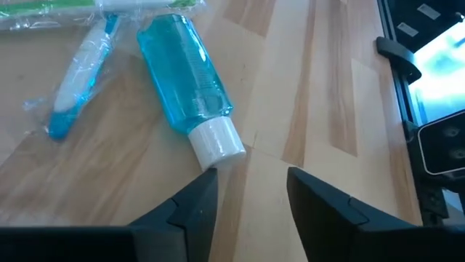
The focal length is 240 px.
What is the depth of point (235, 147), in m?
0.113
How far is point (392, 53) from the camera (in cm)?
24.8
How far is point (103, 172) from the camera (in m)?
0.103
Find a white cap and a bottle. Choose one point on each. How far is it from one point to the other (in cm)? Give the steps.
White cap: pixel (213, 137), depth ≈ 11.1 cm
Bottle: pixel (197, 106), depth ≈ 11.3 cm
Difference across the image ≈ 1.7 cm
Depth difference = 11.3 - 11.1 = 0.2 cm
Total distance = √(difference across the image² + depth difference²) = √(1.7² + 0.2²) = 1.7 cm
